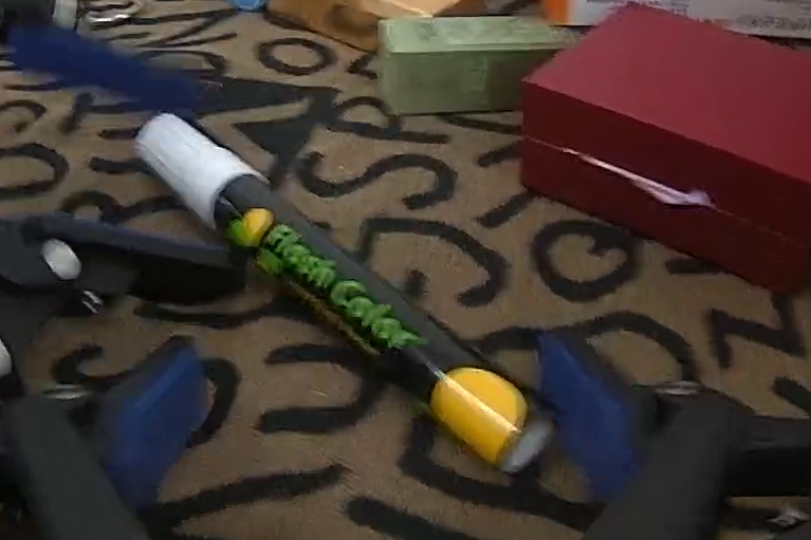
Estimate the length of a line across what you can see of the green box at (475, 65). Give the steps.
True size ≈ 2.8 cm
Endpoints: (475, 16), (476, 112)
Size in the image = √((476 - 475)² + (112 - 16)²) = 96 px
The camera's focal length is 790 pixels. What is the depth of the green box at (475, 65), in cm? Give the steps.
Distance = focal length · true size / size in the image = 790 · 2.8 / 96 = 23.0 cm
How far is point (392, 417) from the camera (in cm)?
13.4
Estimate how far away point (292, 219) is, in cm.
15.8
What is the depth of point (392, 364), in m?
0.136
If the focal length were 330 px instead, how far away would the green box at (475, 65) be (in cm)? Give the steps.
Distance = focal length · true size / size in the image = 330 · 2.8 / 96 = 9.6 cm
